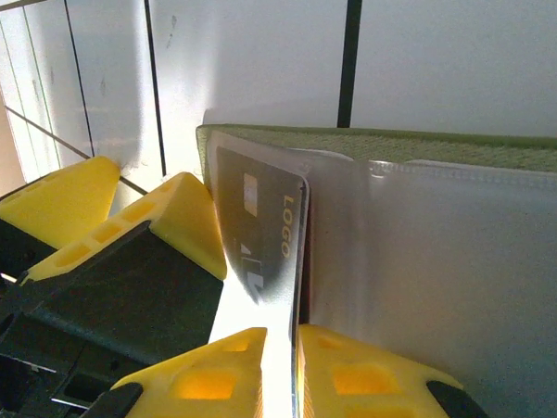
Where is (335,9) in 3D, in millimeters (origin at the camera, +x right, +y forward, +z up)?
(13, 84, 46)

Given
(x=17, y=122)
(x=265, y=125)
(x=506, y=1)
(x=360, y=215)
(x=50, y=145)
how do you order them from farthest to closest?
1. (x=17, y=122)
2. (x=50, y=145)
3. (x=265, y=125)
4. (x=360, y=215)
5. (x=506, y=1)

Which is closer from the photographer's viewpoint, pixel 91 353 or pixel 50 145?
pixel 91 353

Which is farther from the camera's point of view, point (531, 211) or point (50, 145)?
point (50, 145)

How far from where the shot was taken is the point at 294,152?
97 mm

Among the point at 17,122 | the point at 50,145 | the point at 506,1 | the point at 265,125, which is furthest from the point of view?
the point at 17,122

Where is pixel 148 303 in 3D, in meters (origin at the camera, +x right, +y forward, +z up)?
(-0.038, 0.105, -0.027)

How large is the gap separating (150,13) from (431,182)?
129 mm

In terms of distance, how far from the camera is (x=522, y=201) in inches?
2.46

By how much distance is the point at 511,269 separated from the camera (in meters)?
0.067

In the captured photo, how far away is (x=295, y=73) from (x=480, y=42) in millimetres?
46

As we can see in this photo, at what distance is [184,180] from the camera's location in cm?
13.4

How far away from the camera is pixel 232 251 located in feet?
0.446

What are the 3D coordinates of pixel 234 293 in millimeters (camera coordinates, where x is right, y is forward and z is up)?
(-18, 150, -35)

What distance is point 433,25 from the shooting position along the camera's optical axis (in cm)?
7.0

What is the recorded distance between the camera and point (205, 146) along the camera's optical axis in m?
0.136

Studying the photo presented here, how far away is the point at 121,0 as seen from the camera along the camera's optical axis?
0.157m

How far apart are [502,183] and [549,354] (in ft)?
0.107

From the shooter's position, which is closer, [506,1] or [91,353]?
[506,1]

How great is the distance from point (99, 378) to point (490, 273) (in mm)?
102

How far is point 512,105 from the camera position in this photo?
6.4 centimetres

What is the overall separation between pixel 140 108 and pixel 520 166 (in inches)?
6.25

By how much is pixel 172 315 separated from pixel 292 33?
0.288ft
